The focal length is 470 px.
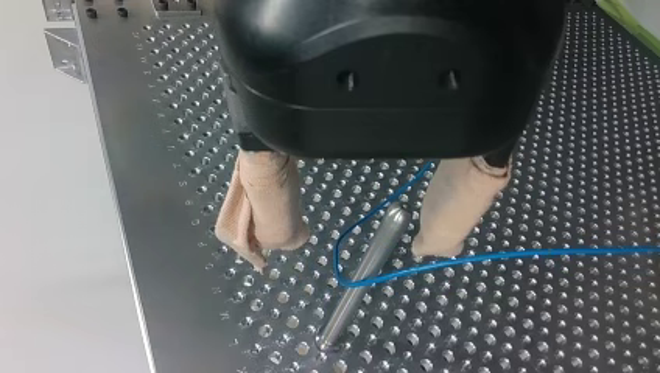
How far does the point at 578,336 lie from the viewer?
38.3cm

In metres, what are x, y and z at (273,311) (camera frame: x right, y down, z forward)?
(-0.045, 0.079, 0.338)

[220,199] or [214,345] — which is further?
[220,199]

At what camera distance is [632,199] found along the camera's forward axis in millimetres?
508

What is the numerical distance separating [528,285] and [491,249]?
42 mm

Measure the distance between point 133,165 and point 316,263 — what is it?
0.169m

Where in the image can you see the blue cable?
(547,254)

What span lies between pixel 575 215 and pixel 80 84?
50.1 cm

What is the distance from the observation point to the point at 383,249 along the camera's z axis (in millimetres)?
230

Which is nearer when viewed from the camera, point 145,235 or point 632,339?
point 145,235

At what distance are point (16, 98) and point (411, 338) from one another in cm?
40.1

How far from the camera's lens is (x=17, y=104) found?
1.381 feet

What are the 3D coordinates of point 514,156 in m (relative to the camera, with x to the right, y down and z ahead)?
(0.191, -0.048, 0.507)

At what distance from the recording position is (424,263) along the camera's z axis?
39.4cm

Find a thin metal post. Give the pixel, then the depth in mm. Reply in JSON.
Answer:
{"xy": [369, 264], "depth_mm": 243}

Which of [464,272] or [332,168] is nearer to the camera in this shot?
[464,272]

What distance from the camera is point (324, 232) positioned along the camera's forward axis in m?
0.387

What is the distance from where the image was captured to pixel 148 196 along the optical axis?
1.216 feet

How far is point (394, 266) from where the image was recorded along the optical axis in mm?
388
